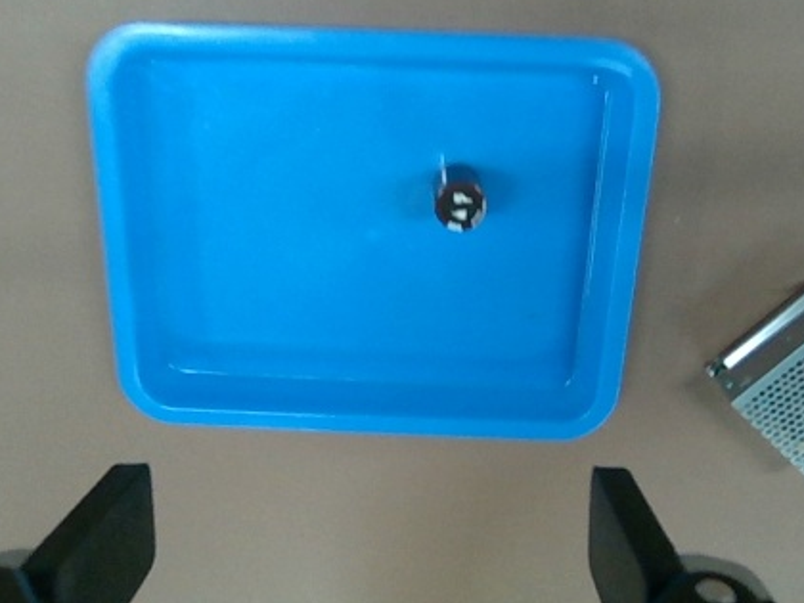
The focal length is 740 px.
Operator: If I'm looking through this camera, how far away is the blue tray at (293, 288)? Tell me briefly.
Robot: The depth is 49.3 centimetres.
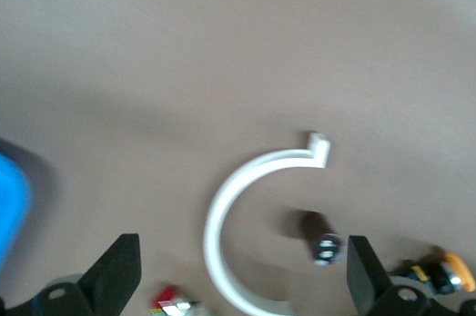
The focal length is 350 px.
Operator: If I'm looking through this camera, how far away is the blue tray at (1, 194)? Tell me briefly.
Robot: The depth is 29.4 centimetres.
